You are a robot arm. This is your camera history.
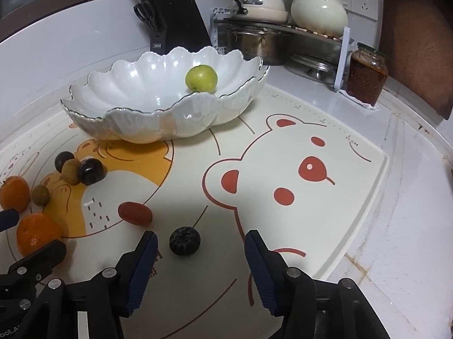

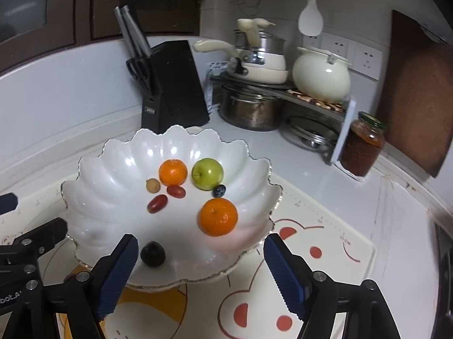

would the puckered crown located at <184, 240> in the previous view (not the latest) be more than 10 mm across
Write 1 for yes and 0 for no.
1
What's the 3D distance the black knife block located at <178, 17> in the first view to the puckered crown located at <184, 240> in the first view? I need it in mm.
483 mm
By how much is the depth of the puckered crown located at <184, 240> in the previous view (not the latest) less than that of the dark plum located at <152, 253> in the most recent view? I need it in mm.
71 mm
